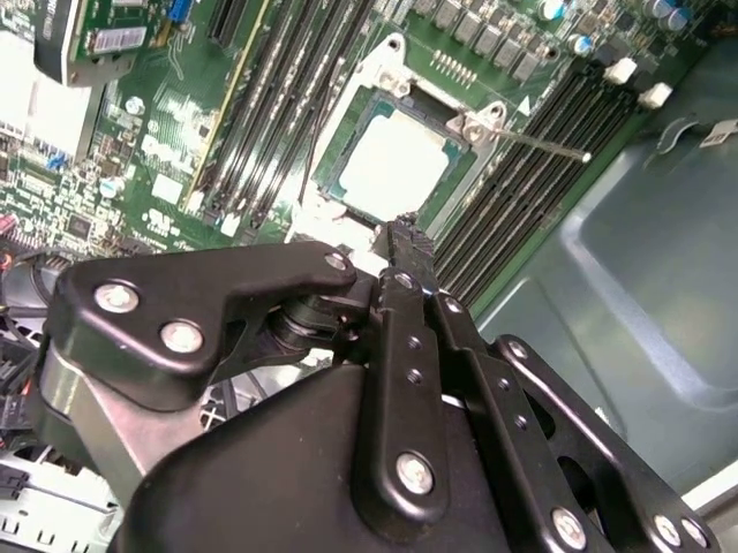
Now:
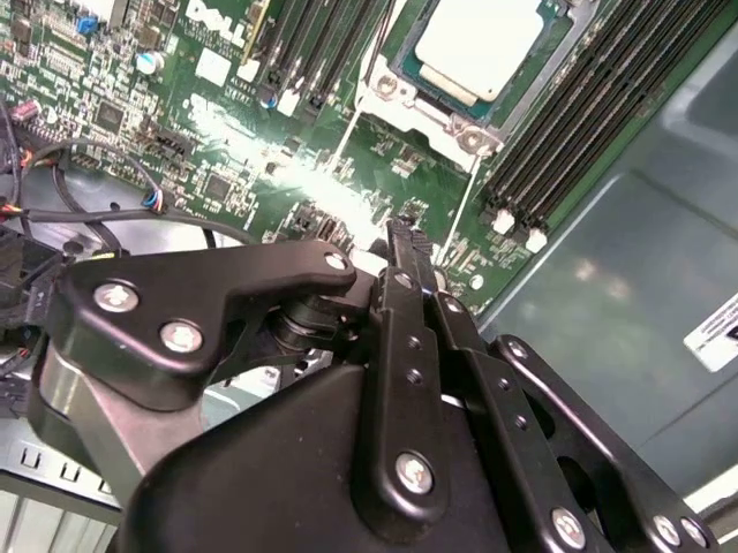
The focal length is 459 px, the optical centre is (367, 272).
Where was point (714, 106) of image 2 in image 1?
[597, 231]
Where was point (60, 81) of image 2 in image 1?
[35, 198]
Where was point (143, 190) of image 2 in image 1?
hidden
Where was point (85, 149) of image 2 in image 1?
[59, 252]
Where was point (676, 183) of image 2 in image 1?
[561, 301]
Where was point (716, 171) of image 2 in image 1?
[587, 299]
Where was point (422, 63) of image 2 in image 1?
[345, 191]
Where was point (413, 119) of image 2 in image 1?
[341, 233]
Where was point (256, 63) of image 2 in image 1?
[201, 195]
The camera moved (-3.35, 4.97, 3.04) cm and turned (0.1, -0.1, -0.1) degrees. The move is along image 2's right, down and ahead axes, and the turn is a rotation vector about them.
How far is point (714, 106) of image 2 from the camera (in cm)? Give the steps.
In image 1: (597, 231)
Lens distortion: small
Corrected for the turn = (597, 231) rotated by (-0.1, 0.1, 0.1) degrees = (598, 232)
Parallax in y = 232 - 106 = 126 px
Pixels from centre = 232 - 272 = -40 px
Depth = (focal length · move down - pixels from centre · move ahead) / parallax = (459 · 4.97 - (-40) · 3.04) / 126 = (2281.23 - (-121.6)) / 126 = 2402.83 / 126 = 19.1 cm
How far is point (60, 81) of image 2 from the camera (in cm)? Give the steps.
In image 1: (35, 198)
Lens distortion: small
Corrected for the turn = (35, 198) rotated by (-0.1, 0.1, 0.1) degrees = (36, 198)
Parallax in y = 198 - 81 = 117 px
Pixels from centre = 198 - 272 = -74 px
Depth = (focal length · move down - pixels from centre · move ahead) / parallax = (459 · 4.97 - (-74) · 3.04) / 117 = (2281.23 - (-224.96)) / 117 = 2506.19 / 117 = 21.4 cm
